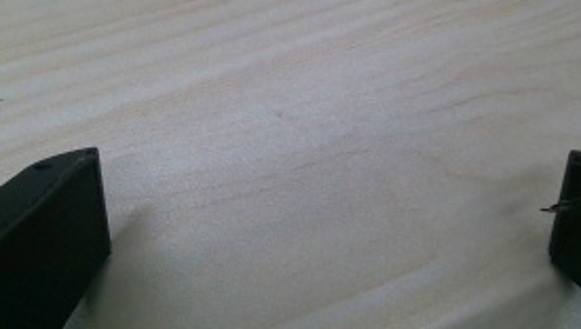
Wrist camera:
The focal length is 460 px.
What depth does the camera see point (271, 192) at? Roughly 10.3 cm
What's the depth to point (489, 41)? Roughly 12.0 cm
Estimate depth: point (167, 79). Roughly 11.6 cm
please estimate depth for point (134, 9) Roughly 12.5 cm
